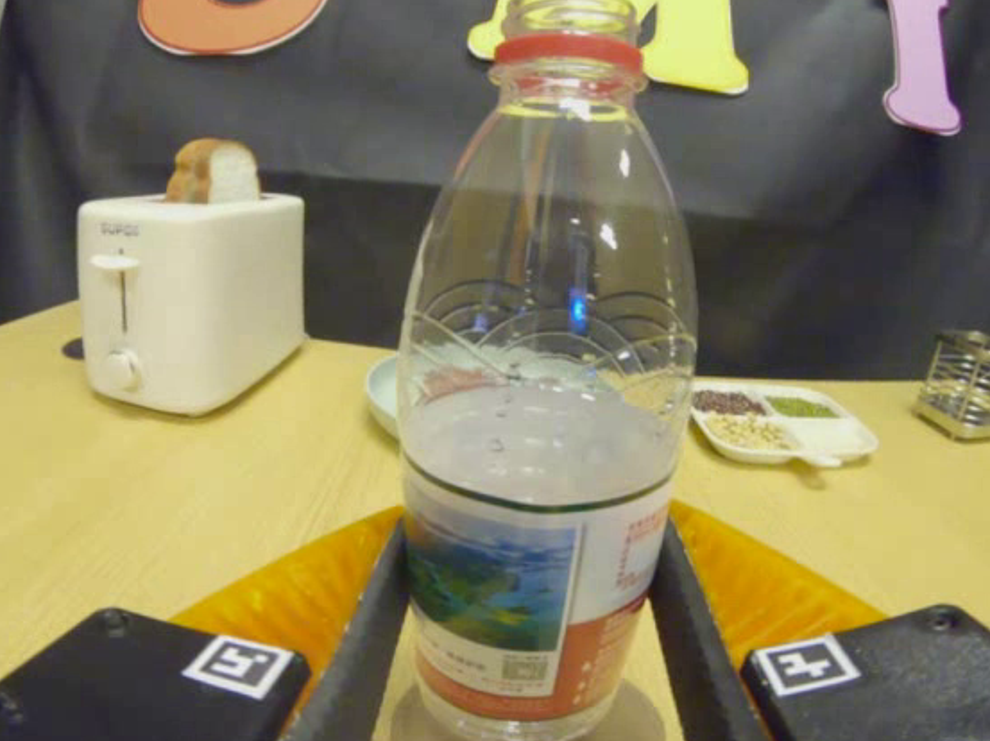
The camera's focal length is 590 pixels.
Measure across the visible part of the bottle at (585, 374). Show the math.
Actual size ≈ 5.6 cm
Edge pixels: (399, 347), (690, 390)
Size in pixels = sqrt((690 - 399)^2 + (390 - 347)^2) = 294 px
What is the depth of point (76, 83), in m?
0.54
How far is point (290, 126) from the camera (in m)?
0.58
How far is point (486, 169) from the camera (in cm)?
10.5
